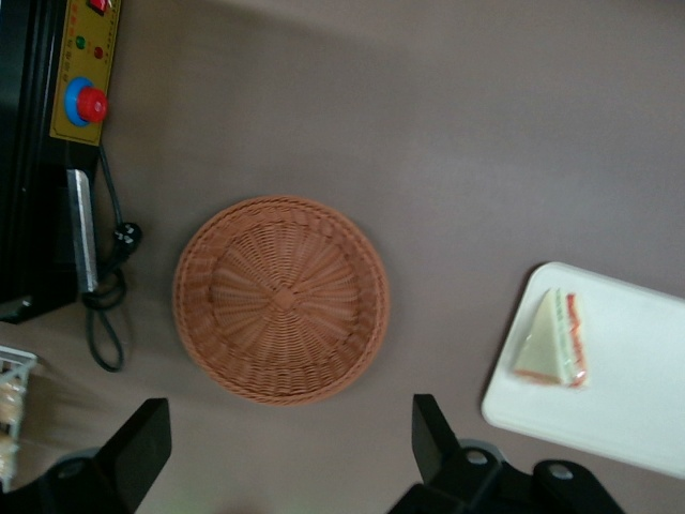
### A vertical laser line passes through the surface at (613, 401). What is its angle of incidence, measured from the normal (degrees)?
1 degree.

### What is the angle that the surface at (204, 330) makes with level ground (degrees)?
53 degrees.

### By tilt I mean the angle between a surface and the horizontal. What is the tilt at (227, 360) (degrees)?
47 degrees.

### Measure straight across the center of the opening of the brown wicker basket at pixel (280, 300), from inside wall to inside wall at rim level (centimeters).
27.8 centimetres.

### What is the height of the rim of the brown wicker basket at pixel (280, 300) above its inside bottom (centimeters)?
4.3 centimetres.

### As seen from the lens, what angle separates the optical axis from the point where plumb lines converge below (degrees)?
9 degrees.

